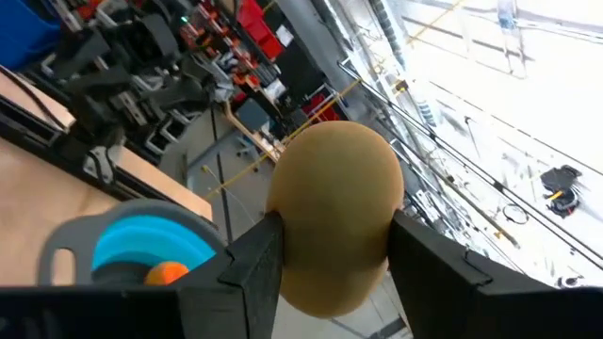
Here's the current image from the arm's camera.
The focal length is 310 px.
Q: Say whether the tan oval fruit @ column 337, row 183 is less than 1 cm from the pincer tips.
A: No
